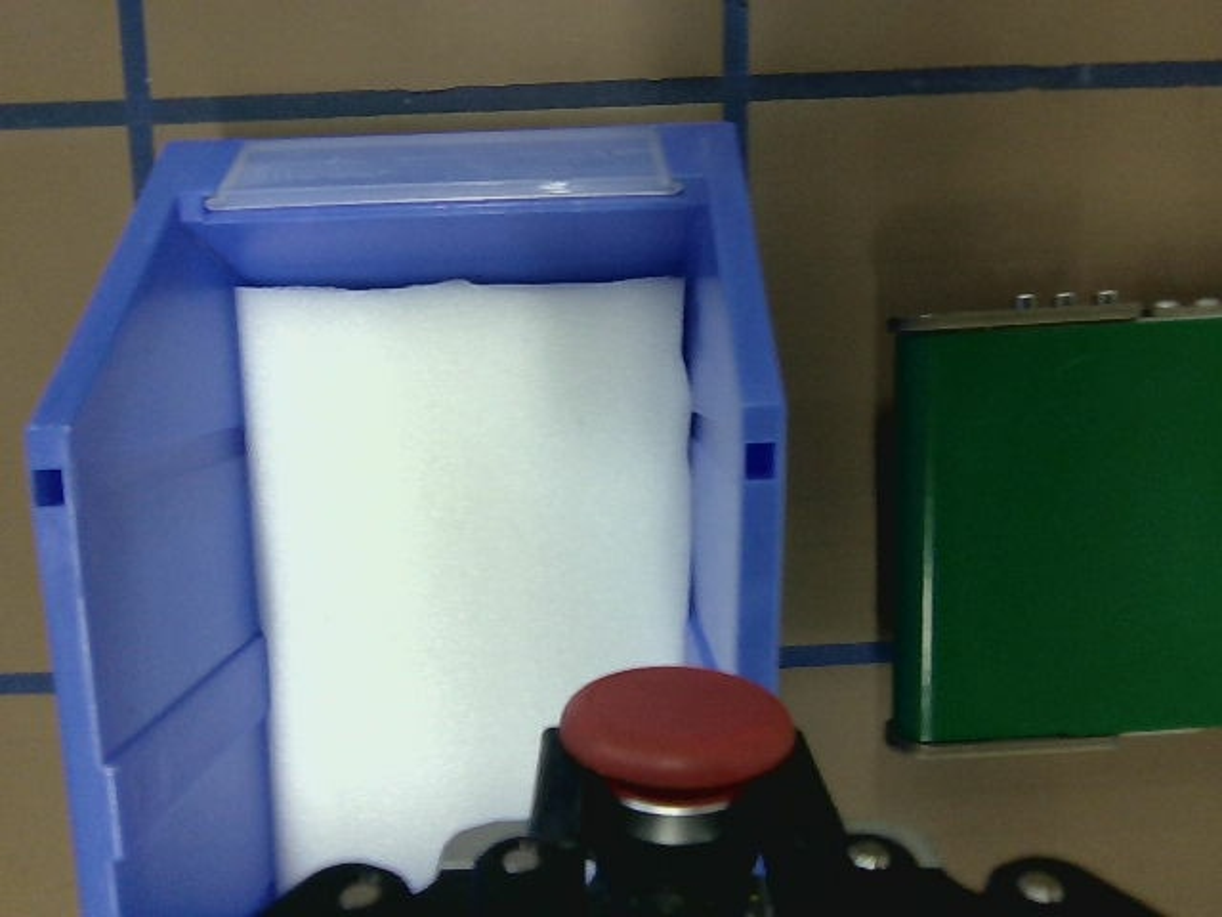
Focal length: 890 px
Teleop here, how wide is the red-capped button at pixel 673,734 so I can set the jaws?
0.037 metres

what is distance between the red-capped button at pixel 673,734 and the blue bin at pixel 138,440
0.211 metres

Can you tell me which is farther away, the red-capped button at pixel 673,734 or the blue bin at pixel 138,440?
the blue bin

